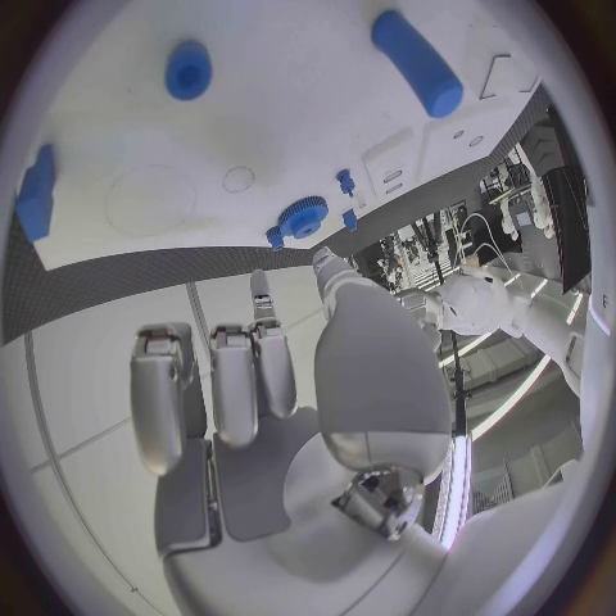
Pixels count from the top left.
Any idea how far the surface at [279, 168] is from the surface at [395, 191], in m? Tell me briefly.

About 0.190 m.

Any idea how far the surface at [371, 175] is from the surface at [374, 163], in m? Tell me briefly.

About 0.020 m.

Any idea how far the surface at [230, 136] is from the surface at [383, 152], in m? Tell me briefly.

About 0.128 m.

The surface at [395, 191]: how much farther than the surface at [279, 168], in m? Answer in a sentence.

The surface at [395, 191] is 0.099 m farther back.

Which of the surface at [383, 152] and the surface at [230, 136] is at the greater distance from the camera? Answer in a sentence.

The surface at [383, 152] sits farther back.

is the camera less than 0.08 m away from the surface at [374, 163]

no

